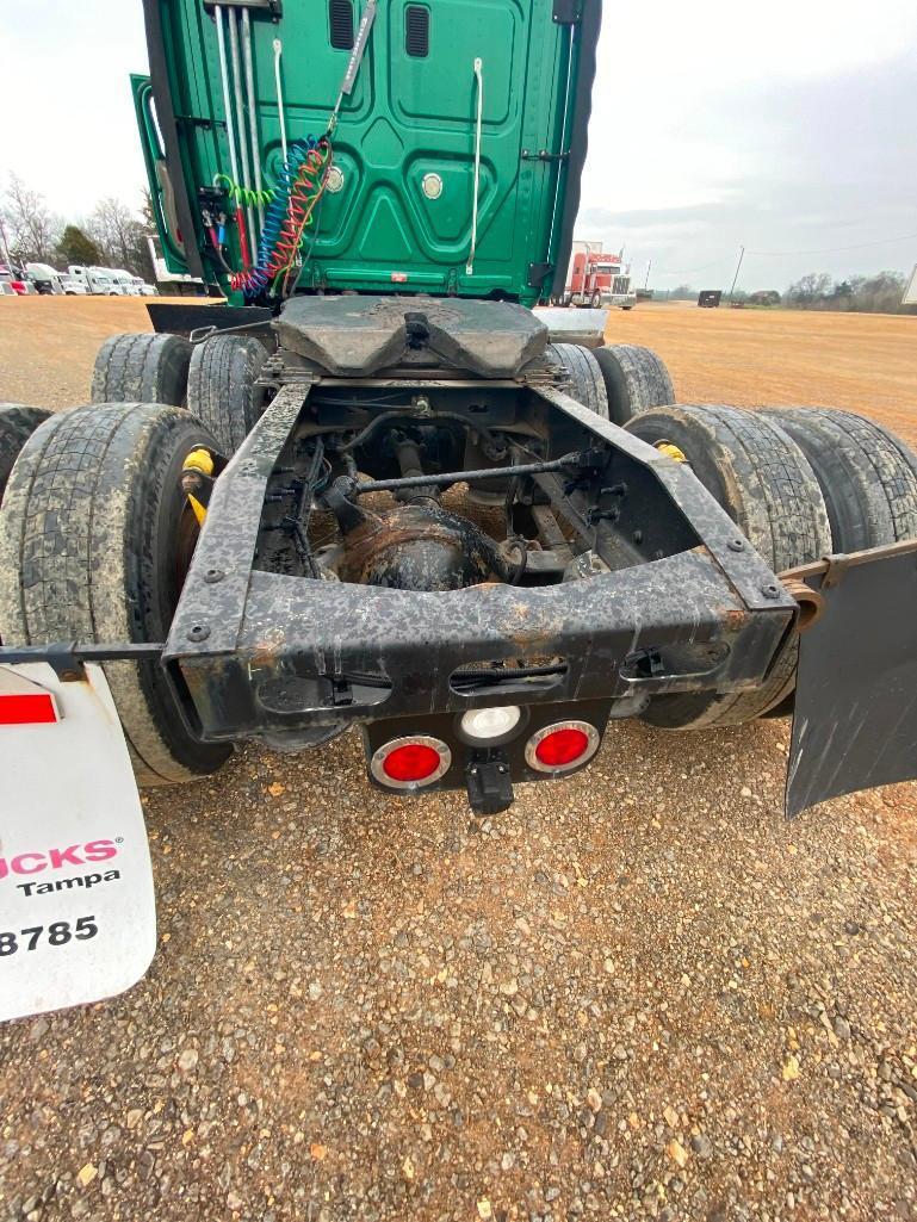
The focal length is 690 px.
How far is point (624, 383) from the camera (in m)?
3.826
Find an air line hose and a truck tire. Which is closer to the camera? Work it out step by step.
Air line hose: at (287, 213), depth ~ 338.9 cm
Truck tire: at (760, 515), depth ~ 198.7 cm
Comparison: 198.7 < 338.9
Closer to the camera: truck tire
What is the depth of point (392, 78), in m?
3.313
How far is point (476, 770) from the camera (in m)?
1.683
